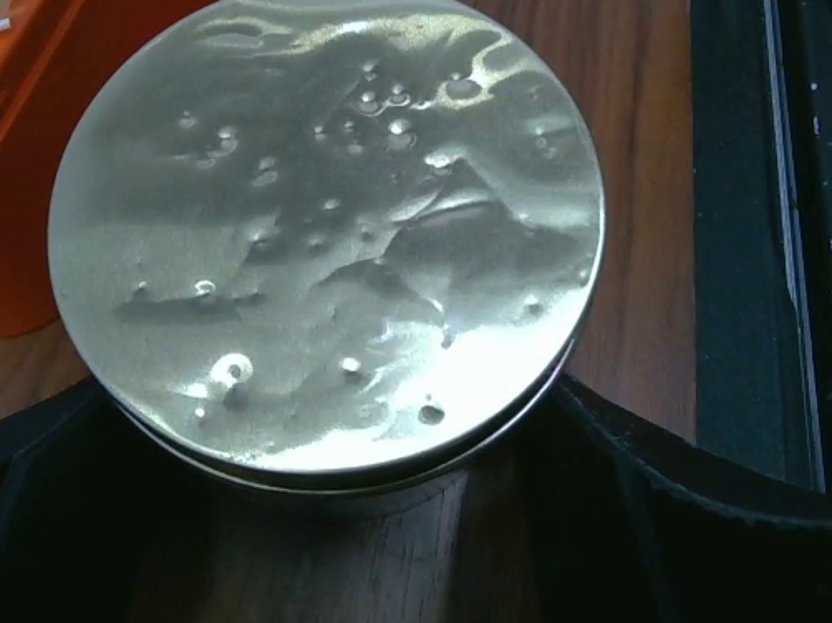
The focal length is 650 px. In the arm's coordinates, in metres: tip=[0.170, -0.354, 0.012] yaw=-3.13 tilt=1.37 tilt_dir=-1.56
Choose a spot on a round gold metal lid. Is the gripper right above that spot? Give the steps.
Round gold metal lid: at (325, 242)
Spot straight below the gripper: (343, 363)
Offset right in the picture ~ 0.003 m
Offset up in the picture ~ -0.007 m, ignoring height (the point only appears above the landing spot because of the viewpoint)
Picture right, in the arm's axes = (cos(yaw), sin(yaw)) = (cos(-3.13), sin(-3.13)) = (-1.000, -0.012)
Picture up, in the arm's axes = (-sin(yaw), cos(yaw)) = (0.012, -1.000)
Move = offset right * picture right + offset up * picture up = 0.003 * (-1.000, -0.012) + (-0.007) * (0.012, -1.000) = (-0.003, 0.007) m
New position = tip + move = (0.170, -0.354) + (-0.003, 0.007) = (0.167, -0.347) m
Distance to move = sqrt((-0.003)**2 + 0.007**2) = 0.008 m
Lined up (within 0.02 m)? 0.008 < 0.02, so yes
